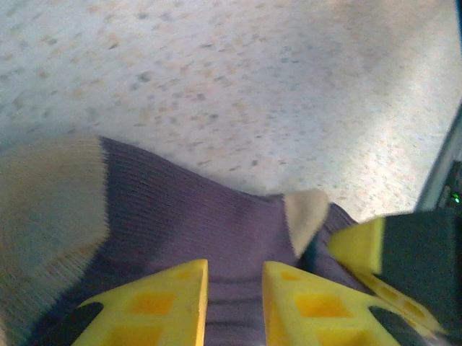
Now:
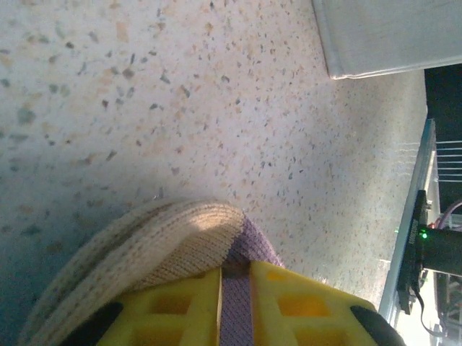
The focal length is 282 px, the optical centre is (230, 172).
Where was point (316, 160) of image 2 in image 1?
[312, 60]
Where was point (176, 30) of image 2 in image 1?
out of view
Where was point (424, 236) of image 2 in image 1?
[457, 200]
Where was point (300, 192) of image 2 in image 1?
[294, 78]
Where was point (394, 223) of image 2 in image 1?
[418, 173]
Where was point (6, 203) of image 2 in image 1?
out of view
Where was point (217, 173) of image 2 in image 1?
[210, 23]
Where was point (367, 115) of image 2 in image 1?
[376, 49]
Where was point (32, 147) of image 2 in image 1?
out of view
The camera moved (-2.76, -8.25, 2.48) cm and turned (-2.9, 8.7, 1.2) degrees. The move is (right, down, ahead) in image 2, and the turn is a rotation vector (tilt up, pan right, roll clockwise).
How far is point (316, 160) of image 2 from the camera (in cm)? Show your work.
Match in image 1: (312, 60)
Lens distortion: small
Without the rotation = (312, 60) rotated by (2.9, -8.7, -1.2) degrees = (266, 46)
Parallax in y = 46 - 160 = -114 px
Pixels from centre = 46 - 172 = -126 px
Depth = (focal length · move down - pixels from centre · move ahead) / parallax = (282 · (-8.25) - (-126) · 2.48) / (-114) = (-2326.5 - (-312.48)) / (-114) = -2014.02 / (-114) = 17.7 cm
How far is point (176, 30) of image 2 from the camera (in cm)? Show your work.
Match in image 1: out of view, so can't triangulate
Estimated depth ≈ 9.3 cm
